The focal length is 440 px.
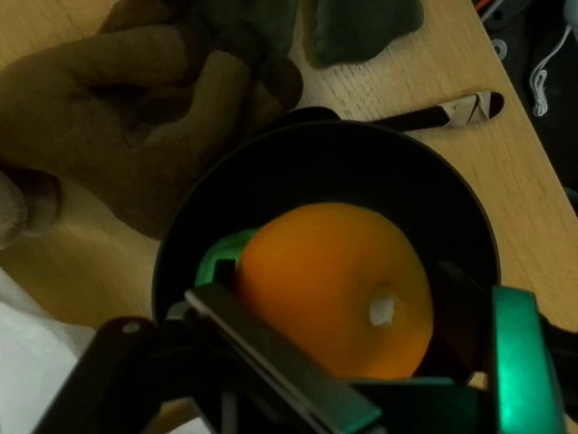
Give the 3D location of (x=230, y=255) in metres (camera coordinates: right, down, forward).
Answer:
(-0.028, 0.019, 0.209)

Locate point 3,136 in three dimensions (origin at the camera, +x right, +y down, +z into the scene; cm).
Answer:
(-13.2, -3.7, 19.5)

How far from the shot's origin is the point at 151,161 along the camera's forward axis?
0.679ft

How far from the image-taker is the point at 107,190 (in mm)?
214

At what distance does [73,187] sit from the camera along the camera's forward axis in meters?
0.25

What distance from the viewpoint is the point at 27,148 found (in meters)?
0.20

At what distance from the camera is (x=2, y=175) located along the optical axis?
0.20 meters

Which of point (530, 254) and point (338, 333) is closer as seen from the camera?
point (338, 333)

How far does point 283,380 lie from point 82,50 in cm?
18.2

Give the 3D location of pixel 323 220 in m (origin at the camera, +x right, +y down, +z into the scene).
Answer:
(0.011, 0.001, 0.153)

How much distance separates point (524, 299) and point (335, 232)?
57 mm

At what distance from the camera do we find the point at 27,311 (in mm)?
210

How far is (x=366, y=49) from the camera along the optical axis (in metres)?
0.26

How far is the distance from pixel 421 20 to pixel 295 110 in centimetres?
8.9

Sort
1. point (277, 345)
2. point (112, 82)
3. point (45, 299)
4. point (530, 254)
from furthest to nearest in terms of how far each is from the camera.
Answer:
1. point (530, 254)
2. point (45, 299)
3. point (112, 82)
4. point (277, 345)

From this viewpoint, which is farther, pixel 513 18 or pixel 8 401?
pixel 513 18

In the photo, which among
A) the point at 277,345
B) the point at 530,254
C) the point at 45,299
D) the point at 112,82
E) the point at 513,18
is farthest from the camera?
the point at 513,18

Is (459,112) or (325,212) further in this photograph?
(459,112)

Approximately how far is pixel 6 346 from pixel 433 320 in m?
0.20

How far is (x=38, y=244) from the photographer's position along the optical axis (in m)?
0.25

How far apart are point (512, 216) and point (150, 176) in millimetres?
229

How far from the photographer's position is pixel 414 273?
0.523ft

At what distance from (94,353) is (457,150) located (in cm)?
25.2
